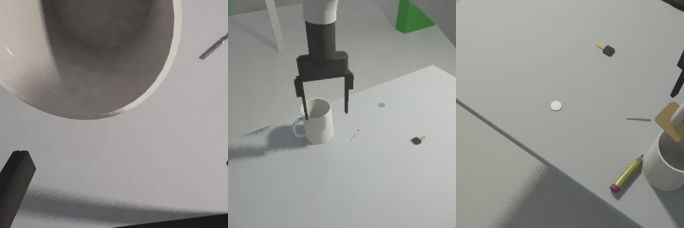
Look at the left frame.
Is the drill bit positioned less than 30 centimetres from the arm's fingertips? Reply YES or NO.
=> YES
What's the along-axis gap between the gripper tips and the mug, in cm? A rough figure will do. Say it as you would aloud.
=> ten centimetres
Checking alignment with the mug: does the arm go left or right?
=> left
